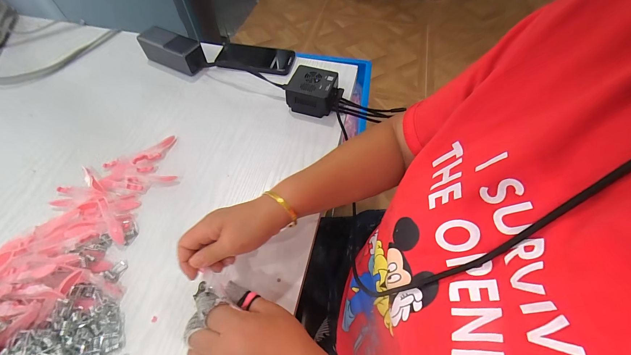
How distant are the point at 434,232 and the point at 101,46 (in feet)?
2.50

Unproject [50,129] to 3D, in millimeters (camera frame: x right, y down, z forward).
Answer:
(-463, -83, 479)

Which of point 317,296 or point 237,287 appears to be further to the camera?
point 317,296

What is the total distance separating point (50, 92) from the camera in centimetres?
52.4

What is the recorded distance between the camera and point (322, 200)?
0.34 meters

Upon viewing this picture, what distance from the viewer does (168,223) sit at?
15.38 inches

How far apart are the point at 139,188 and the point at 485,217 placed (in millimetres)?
445

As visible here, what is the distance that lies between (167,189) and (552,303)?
44.7 centimetres

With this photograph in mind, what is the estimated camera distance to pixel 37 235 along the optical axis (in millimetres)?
370

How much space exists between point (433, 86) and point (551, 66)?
1.58m

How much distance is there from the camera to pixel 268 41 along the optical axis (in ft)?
6.36

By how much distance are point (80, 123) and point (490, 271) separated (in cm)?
63.6

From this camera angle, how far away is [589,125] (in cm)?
16.7

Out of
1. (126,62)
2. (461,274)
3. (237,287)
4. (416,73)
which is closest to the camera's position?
(461,274)

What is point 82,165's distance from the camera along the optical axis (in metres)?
0.44

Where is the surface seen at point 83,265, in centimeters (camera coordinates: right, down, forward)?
(-29.0, 11.0, 34.2)

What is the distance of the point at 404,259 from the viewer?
267 millimetres

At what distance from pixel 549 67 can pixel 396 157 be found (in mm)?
195

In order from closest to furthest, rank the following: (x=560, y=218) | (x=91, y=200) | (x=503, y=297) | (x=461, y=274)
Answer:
1. (x=560, y=218)
2. (x=503, y=297)
3. (x=461, y=274)
4. (x=91, y=200)

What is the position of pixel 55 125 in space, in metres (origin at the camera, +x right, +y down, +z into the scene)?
(-0.458, -0.092, 0.484)

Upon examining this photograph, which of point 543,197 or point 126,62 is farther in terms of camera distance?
point 126,62

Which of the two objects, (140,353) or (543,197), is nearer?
(543,197)

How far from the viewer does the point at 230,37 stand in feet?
6.32
